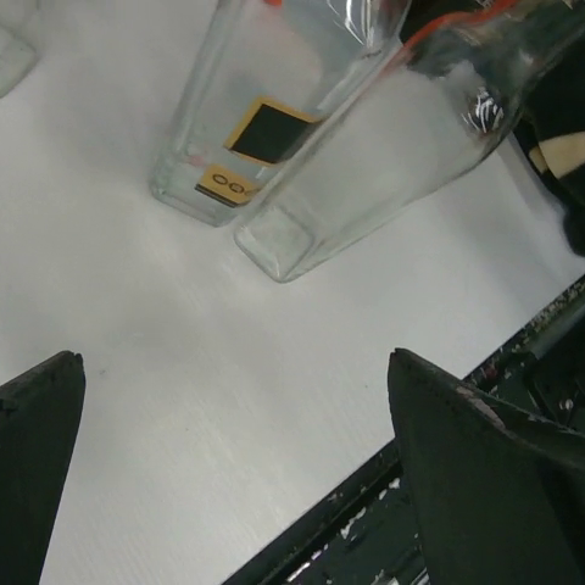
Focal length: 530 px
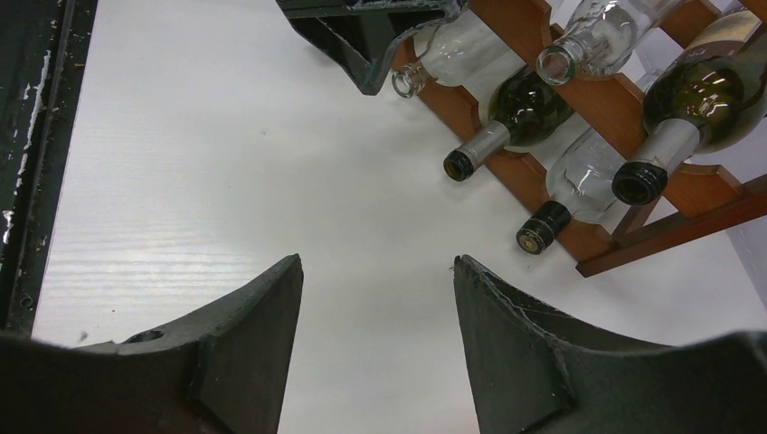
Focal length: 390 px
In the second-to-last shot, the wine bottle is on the right.
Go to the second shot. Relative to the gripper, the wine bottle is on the right.
